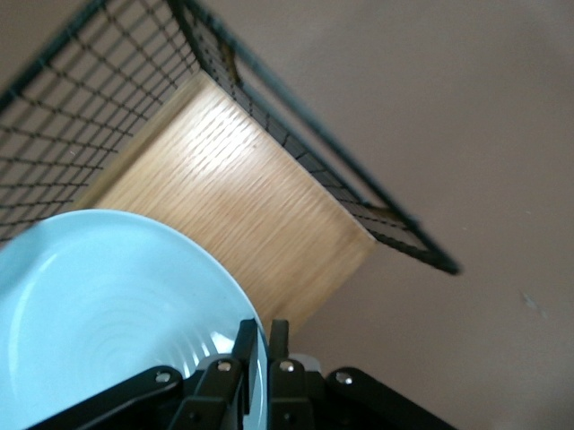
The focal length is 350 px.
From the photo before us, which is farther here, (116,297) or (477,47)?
(477,47)

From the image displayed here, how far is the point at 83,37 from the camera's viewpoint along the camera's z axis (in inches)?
13.30

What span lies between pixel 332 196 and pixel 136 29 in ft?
0.92

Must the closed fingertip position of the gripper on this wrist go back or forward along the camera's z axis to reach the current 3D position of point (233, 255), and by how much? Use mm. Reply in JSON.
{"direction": "forward", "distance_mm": 49}

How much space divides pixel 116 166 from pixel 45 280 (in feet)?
0.24

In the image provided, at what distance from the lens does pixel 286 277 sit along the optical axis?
0.706 feet

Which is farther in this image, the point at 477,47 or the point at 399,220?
the point at 477,47

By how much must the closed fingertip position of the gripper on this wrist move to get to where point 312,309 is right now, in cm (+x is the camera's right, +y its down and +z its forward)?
(2.5, -0.2, 5.3)

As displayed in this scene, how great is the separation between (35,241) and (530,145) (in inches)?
18.19

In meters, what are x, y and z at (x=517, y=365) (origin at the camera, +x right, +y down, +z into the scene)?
(0.271, 0.178, 0.409)

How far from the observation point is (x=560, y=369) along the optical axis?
1.358ft

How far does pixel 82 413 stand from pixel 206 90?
168 millimetres

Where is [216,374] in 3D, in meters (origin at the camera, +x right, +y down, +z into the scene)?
(-0.024, 0.052, 0.114)

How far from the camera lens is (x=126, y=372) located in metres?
0.19

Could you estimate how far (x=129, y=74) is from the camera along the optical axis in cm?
34.5

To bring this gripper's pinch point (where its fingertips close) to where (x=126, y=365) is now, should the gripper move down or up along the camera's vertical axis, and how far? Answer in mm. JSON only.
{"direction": "down", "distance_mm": 24}

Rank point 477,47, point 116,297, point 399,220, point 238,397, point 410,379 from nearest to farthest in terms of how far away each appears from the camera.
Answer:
1. point 238,397
2. point 399,220
3. point 116,297
4. point 477,47
5. point 410,379

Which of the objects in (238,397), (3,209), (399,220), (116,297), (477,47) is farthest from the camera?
(477,47)

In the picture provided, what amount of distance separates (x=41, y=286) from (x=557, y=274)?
1.641 ft

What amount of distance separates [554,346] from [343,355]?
0.840 feet

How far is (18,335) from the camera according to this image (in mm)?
191

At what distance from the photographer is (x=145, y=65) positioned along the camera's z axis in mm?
345

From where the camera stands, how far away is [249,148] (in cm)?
20.7

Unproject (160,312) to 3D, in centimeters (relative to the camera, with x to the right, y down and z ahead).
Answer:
(-7.0, 5.3, 18.9)

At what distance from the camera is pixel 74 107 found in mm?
345

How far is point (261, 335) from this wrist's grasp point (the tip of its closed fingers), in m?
0.005

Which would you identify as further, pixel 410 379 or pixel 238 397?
pixel 410 379
